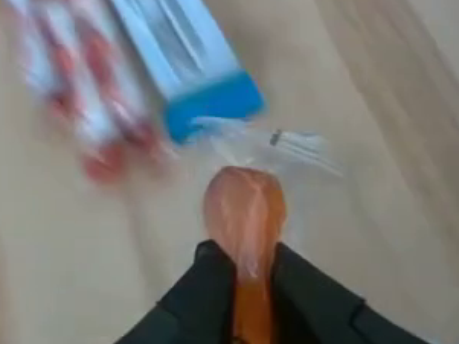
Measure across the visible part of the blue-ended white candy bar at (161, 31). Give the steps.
True size ≈ 2.9 cm
Edges: (135, 44), (206, 9)
Apparent size = √((206 - 135)² + (44 - 9)²) = 79 px
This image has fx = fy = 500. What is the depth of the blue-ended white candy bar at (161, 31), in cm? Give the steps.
Depth = focal length · true size / apparent size = 500 · 2.9 / 79 = 18.4 cm
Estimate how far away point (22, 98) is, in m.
0.18
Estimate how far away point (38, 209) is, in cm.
16.5
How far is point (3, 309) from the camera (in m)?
0.15
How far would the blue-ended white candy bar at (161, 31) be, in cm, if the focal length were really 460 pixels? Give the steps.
Depth = focal length · true size / apparent size = 460 · 2.9 / 79 = 16.9 cm
